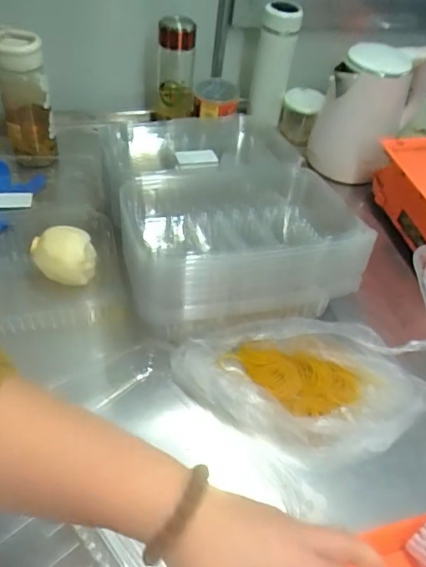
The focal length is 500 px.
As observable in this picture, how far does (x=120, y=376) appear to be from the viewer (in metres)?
0.58

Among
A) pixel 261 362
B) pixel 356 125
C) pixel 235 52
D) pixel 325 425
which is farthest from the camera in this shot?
pixel 235 52

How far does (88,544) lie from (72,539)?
0.02 meters

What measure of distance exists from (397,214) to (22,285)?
22.84 inches

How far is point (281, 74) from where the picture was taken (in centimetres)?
88.9

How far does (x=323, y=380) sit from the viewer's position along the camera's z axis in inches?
23.69

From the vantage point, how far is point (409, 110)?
89.1 cm

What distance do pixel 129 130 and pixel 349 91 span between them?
35.0cm

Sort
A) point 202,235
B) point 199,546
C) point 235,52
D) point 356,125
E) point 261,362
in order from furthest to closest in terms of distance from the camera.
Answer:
point 235,52
point 356,125
point 202,235
point 261,362
point 199,546

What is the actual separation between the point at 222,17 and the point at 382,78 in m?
0.31

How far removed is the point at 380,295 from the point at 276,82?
17.29 inches

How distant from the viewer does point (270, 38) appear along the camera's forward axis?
84.6 centimetres

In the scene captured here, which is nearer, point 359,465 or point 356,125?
point 359,465

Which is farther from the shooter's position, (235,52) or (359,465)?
(235,52)

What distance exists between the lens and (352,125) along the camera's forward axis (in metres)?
0.82

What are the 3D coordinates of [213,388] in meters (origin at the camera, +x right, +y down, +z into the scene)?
(0.001, 0.119, 0.564)

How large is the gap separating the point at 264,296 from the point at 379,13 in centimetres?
68.7

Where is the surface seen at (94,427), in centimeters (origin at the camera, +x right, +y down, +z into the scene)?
(-7.5, 9.1, 31.5)

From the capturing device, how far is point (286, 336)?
615 mm

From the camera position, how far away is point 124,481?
29.5 centimetres

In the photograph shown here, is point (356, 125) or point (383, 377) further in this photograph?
point (356, 125)

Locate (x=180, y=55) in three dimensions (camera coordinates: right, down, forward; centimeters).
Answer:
(-5.4, -38.4, 84.0)

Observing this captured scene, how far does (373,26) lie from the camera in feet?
3.15
